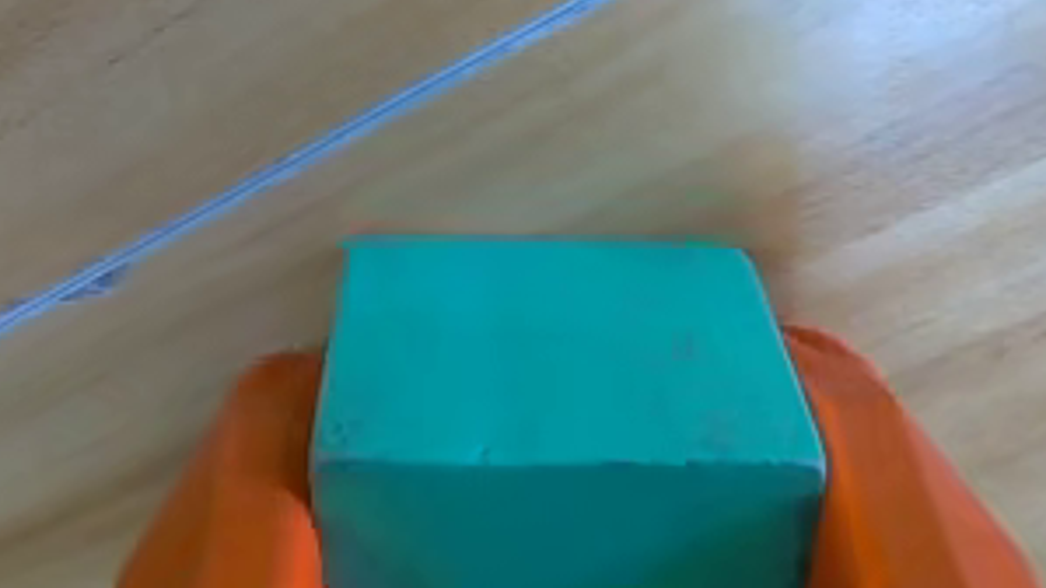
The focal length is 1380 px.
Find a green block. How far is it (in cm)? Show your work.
Location: (568, 442)
Endpoints: (313, 495), (820, 495)
Size in pixels = 820 - 313 = 507 px
Actual size ~ 4.1 cm
Depth = focal length * actual size / size in pixels = 1380 * 4.1 / 507 = 11.2 cm
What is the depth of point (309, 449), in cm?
11.9
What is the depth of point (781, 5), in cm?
12.9
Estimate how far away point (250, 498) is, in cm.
11.2
